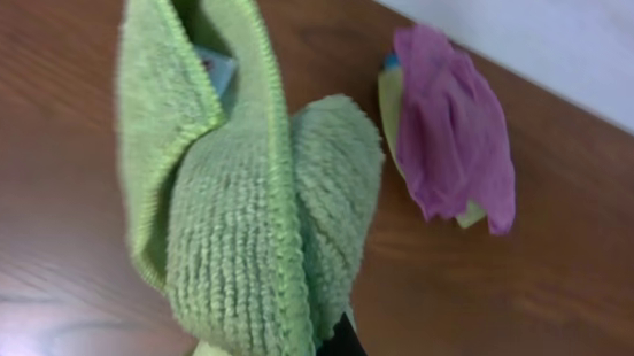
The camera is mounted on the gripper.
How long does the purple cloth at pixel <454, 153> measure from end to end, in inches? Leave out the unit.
8.9
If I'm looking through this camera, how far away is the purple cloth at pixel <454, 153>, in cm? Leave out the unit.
43.6
